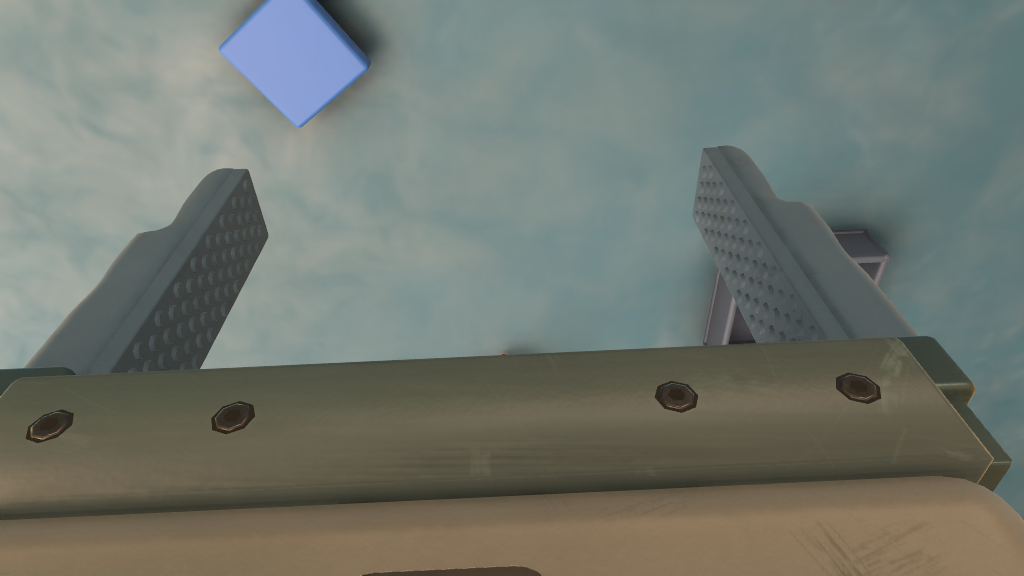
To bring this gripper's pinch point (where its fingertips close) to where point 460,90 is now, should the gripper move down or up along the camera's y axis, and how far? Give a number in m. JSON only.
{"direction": "up", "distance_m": 0.070}

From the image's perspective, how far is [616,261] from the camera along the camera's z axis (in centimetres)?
36.4

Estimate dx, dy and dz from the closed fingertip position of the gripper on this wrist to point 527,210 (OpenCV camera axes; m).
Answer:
(0.017, -0.018, 0.181)

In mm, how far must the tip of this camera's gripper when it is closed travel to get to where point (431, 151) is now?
168

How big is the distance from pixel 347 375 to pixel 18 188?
0.35 metres

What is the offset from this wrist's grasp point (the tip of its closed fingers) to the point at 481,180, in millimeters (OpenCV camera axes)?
(-7, -32, 169)

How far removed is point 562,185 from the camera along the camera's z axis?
0.33 meters

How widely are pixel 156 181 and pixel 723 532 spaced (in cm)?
34.4

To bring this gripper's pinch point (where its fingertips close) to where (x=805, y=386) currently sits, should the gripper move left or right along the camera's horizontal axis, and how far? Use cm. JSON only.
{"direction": "right", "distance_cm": 4.2}

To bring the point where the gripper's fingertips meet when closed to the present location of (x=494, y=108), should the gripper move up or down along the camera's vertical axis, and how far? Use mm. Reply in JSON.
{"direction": "up", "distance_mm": 63}

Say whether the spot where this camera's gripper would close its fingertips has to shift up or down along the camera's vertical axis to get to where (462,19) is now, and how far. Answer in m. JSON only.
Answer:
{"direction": "up", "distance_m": 0.096}

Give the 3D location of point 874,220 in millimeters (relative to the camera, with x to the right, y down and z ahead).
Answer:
(201, -38, 353)

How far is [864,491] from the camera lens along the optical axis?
6.1 cm

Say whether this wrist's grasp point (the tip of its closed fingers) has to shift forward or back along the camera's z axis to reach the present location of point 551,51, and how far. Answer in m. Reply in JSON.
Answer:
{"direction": "forward", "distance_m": 0.131}

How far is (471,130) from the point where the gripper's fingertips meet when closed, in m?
0.16

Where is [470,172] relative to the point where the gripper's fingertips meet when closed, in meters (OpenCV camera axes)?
(-0.013, -0.035, 0.166)

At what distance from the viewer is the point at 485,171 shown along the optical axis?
32.8 cm

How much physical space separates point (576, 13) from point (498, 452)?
260mm

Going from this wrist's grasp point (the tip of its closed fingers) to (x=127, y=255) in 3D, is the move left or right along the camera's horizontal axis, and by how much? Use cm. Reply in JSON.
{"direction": "left", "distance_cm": 6.6}

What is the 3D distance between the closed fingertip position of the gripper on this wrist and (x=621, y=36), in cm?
16.8
